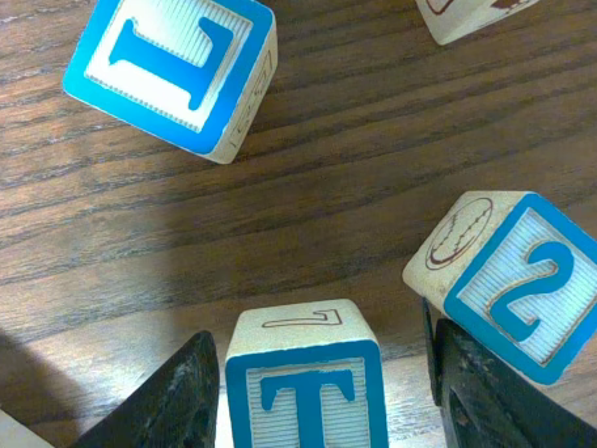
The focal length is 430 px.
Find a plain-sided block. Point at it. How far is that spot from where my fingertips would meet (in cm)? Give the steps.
Where the fingertips would meet: at (314, 366), depth ≈ 9.5 cm
Plain-sided block: at (303, 356), depth ≈ 8.1 cm
Forward = object depth − fingertip depth = 8.1 − 9.5 = -1.4 cm
Right of the fingertips ≈ -0.2 cm
Down from the fingertips ≈ -0.7 cm
Distance = √(forward² + right² + down²) = √((-1.4)² + (-0.2)² + (-0.7)²) = 1.6 cm
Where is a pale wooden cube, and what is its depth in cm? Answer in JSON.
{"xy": [464, 3], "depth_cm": 9.3}
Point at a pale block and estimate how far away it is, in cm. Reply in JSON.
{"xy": [176, 59], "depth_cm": 7.6}
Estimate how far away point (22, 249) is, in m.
0.106
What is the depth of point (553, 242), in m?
0.084
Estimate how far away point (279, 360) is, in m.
0.080
